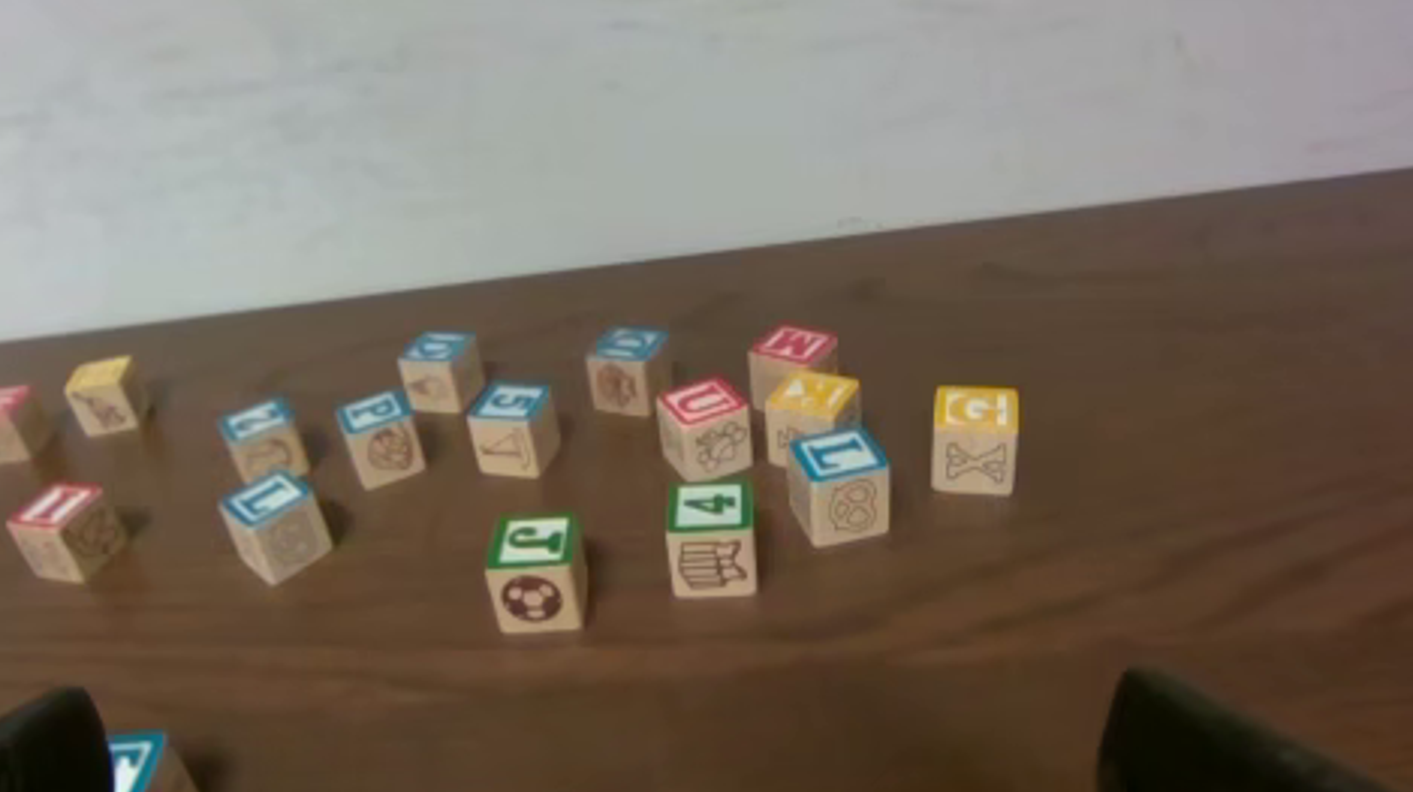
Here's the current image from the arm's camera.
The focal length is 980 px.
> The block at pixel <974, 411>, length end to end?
41 mm
